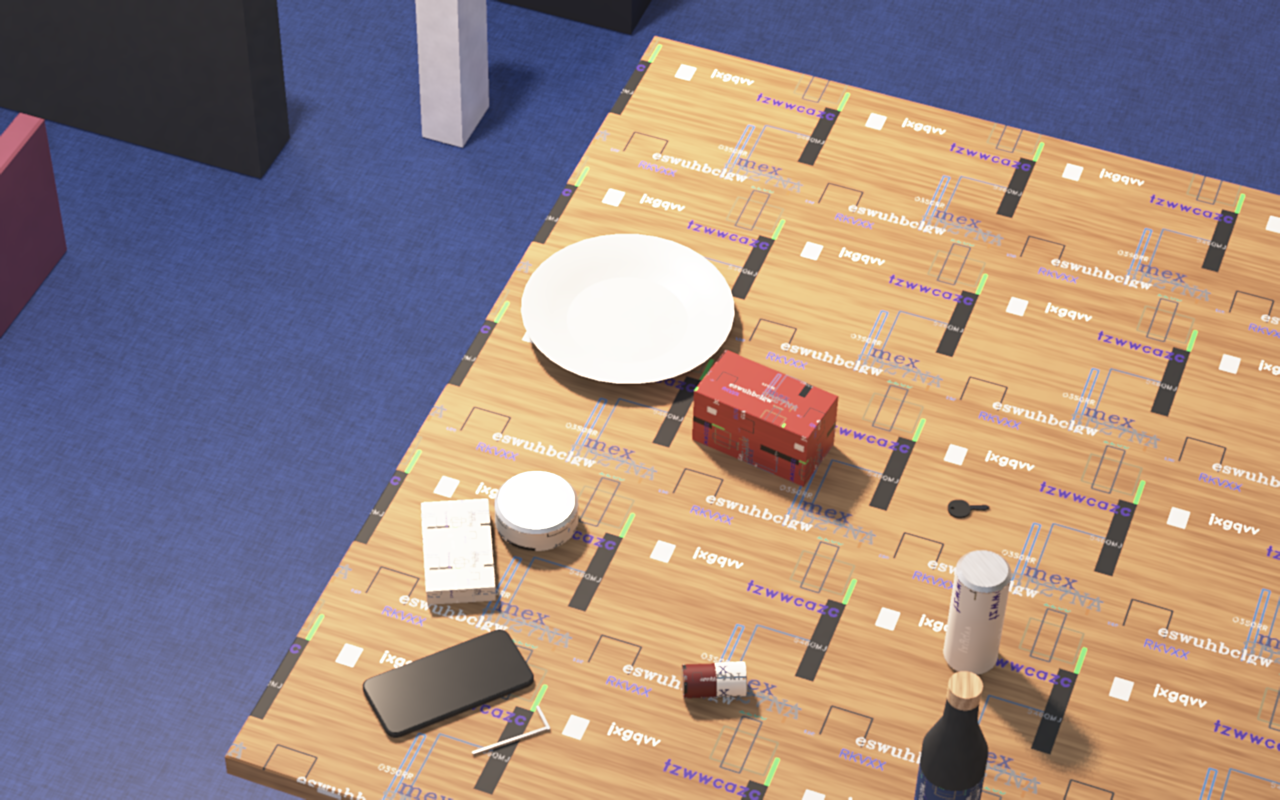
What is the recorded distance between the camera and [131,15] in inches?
176.67

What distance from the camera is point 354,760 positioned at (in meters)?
2.718

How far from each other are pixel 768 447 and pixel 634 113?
0.586 m

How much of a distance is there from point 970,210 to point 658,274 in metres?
0.377

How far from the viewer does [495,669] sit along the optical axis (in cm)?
278.6

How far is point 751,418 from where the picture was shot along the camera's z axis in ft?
9.645

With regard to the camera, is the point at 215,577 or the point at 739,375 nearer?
the point at 739,375

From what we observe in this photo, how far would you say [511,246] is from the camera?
4.546m

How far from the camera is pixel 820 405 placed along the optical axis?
2.947 m

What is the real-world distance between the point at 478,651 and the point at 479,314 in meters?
1.684

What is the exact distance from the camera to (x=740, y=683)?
108.52 inches

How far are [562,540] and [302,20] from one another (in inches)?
88.07

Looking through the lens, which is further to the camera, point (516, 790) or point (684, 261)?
point (684, 261)

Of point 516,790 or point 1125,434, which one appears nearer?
point 516,790

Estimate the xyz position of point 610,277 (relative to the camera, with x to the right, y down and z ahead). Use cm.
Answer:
(-3.3, -13.6, 317.4)

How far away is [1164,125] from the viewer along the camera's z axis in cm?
477.7

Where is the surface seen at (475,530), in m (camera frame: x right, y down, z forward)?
(-0.166, 0.132, 2.891)
